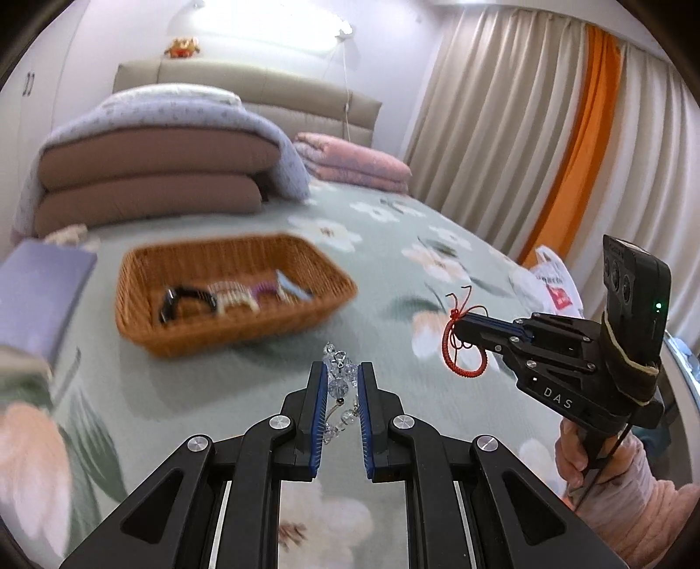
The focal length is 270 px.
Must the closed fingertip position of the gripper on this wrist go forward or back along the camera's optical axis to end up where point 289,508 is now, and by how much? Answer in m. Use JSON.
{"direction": "forward", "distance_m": 0.038}

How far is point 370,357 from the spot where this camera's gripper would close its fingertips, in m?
0.220

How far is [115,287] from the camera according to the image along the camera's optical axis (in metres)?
0.296

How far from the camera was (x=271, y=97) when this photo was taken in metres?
1.282

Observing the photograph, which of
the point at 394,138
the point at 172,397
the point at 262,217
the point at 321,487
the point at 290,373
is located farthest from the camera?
the point at 394,138

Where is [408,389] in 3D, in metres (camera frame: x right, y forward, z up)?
(0.079, 0.314, -0.111)

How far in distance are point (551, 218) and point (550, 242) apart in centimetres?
15.0

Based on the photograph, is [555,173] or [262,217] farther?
[555,173]

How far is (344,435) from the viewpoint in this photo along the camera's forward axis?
242 millimetres

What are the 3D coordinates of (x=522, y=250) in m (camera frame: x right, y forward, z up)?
(1.163, 1.468, 0.321)

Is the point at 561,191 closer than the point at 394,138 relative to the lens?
Yes

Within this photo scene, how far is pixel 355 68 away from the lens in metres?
1.518

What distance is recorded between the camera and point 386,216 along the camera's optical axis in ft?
3.168

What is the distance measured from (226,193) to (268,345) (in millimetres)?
448

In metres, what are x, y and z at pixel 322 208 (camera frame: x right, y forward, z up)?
(-0.071, 0.823, 0.286)

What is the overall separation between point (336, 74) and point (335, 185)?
1.157 meters

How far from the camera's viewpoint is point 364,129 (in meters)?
1.752

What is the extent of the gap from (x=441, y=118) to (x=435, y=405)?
225.9cm

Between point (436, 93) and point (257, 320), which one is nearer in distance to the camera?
point (257, 320)

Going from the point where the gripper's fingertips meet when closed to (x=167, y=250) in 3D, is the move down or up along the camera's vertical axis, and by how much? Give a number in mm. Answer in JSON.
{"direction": "up", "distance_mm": 103}

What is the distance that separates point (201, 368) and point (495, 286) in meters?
0.764

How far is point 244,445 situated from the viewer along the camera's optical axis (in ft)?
0.213

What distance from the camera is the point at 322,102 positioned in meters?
1.466

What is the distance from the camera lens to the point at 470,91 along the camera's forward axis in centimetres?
142.1

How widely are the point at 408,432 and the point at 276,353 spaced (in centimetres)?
25.3

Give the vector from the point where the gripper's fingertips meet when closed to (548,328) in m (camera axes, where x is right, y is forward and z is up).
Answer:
(0.155, 0.031, 0.013)

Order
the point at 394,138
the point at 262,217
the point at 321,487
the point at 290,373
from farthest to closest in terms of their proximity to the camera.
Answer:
the point at 394,138, the point at 262,217, the point at 290,373, the point at 321,487
